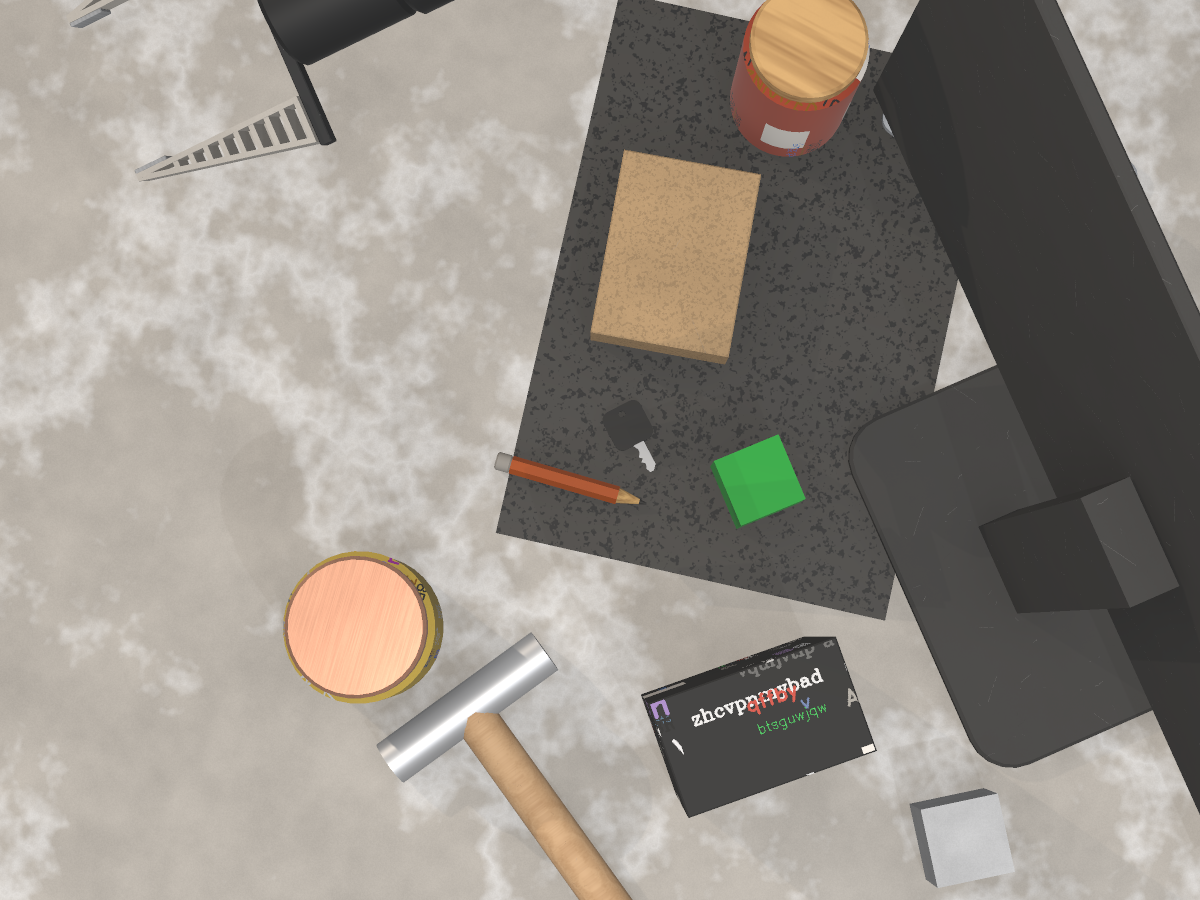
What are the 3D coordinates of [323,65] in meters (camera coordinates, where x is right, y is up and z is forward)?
(-0.165, 0.230, 1.319)

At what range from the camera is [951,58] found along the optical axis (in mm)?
1022

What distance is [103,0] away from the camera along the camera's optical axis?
1.085 m

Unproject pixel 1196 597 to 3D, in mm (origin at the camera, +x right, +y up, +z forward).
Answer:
(271, -67, 1001)

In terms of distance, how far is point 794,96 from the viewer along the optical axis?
117.9 centimetres

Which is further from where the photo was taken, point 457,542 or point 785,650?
point 457,542

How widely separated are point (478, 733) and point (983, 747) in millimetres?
292

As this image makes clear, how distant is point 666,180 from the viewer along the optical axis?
50.32 inches

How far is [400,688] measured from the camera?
3.977 ft

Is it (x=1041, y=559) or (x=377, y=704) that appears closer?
(x=1041, y=559)

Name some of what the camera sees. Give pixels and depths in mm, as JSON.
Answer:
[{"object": "box", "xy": [758, 723], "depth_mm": 1119}, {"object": "hammer", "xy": [506, 761], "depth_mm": 1260}]

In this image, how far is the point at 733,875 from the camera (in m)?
1.280

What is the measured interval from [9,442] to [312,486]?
18.0 cm

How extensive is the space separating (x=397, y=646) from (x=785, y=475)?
0.797ft

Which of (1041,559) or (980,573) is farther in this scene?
(980,573)

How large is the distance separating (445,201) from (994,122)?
0.416m

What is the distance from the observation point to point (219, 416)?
1302 millimetres

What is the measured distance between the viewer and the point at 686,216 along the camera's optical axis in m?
1.277
